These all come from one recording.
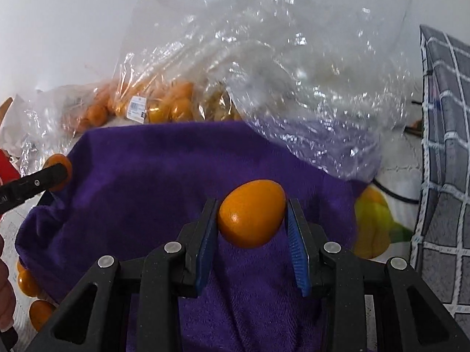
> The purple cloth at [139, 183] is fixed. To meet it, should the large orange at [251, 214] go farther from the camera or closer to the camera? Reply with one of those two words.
farther
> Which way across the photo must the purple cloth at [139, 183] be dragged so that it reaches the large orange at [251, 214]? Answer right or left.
right
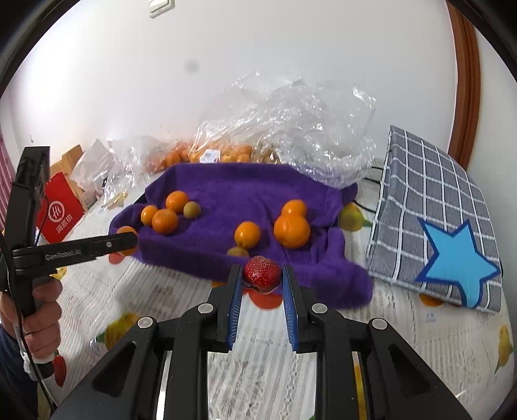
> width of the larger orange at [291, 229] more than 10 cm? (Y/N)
N
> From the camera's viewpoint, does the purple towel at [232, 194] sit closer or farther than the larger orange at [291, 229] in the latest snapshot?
farther
